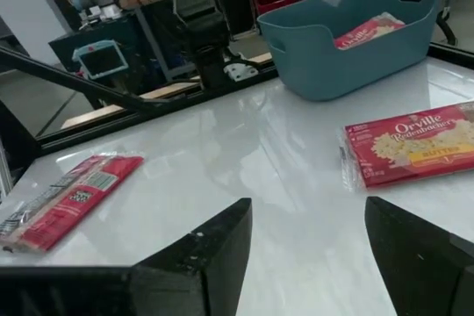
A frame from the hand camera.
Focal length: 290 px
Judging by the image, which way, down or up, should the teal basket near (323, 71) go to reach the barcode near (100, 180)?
Down
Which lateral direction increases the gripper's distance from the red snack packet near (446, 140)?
Left
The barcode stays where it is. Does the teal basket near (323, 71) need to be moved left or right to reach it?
Left
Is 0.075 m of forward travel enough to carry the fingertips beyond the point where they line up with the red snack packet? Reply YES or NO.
NO
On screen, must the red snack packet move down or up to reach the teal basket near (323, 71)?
Up
